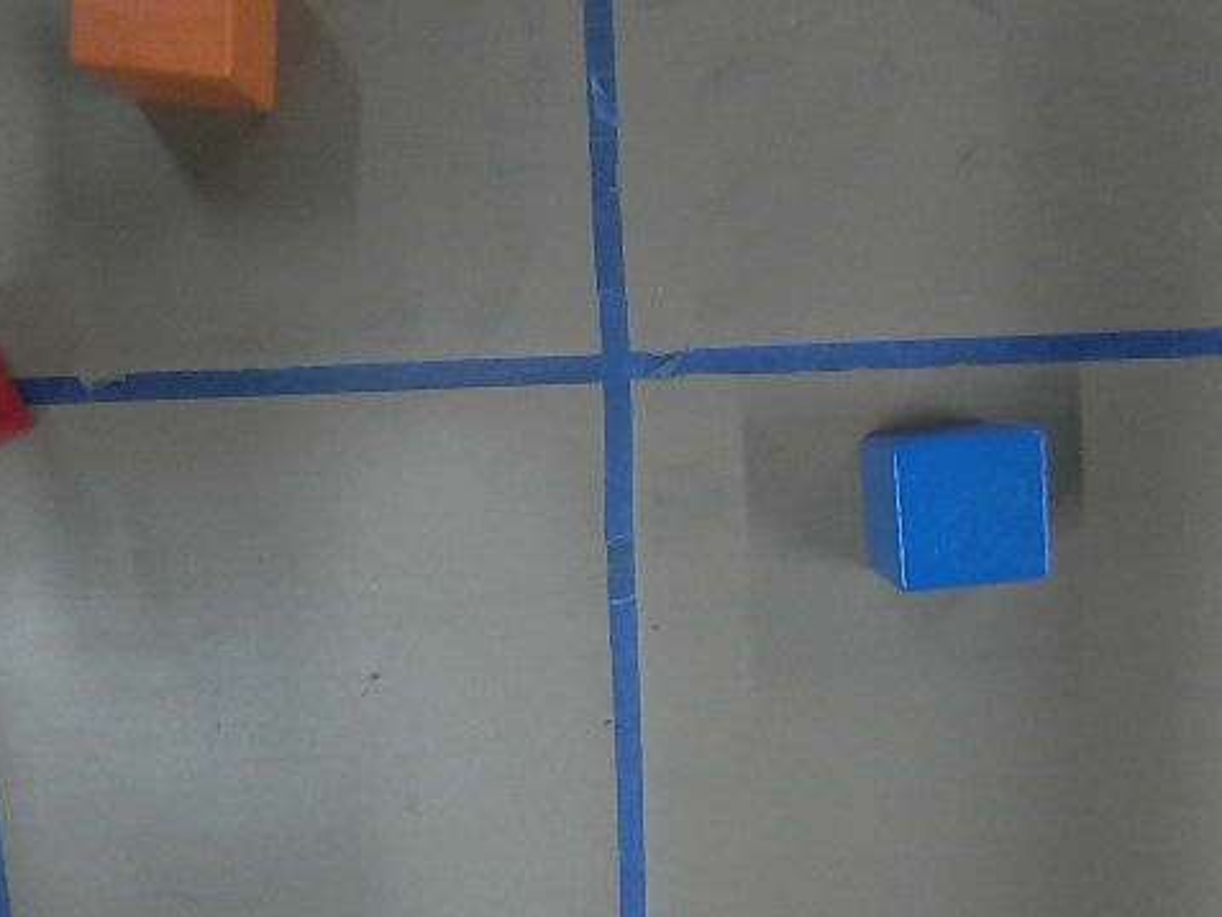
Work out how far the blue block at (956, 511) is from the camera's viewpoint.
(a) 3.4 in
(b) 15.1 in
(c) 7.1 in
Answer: (b)
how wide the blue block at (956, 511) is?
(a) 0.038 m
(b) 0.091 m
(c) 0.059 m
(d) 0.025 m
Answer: (c)
